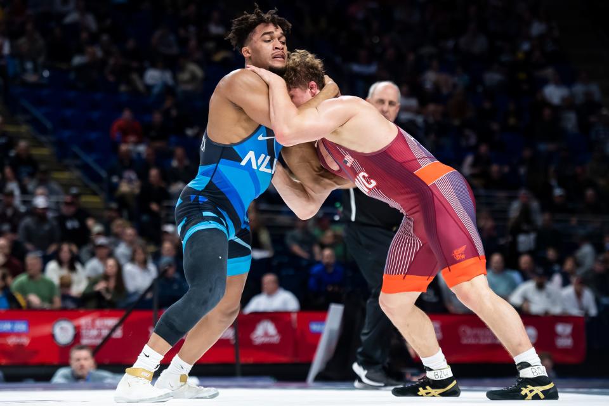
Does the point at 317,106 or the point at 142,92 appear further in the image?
the point at 142,92

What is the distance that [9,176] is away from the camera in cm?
1086

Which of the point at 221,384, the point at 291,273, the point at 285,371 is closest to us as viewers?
the point at 221,384

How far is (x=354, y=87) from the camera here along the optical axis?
15383 millimetres

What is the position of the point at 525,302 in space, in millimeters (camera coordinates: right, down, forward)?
(2646, 1188, 10359)

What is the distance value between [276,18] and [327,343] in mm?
2969

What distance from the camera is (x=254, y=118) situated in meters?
4.18

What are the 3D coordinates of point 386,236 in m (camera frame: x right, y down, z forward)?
(0.54, 0.23, 5.74)

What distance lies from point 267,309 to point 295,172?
199 inches

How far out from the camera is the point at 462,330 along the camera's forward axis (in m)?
9.51

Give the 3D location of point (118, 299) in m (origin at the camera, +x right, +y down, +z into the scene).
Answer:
(-1.98, 1.02, 9.23)

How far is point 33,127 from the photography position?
13305mm

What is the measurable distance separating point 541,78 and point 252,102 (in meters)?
13.7

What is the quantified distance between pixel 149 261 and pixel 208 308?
243 inches

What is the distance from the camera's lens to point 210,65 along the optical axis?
14.9m

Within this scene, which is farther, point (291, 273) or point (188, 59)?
point (188, 59)

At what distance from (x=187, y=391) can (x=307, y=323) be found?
4492 millimetres

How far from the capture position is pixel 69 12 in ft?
46.9

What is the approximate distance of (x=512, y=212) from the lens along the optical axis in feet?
42.4

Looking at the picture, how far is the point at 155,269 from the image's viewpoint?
9.85 metres

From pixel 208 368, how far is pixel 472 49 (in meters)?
10.7

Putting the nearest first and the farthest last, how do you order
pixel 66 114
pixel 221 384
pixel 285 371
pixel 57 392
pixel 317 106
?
1. pixel 317 106
2. pixel 57 392
3. pixel 221 384
4. pixel 285 371
5. pixel 66 114

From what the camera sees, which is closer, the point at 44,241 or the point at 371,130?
the point at 371,130
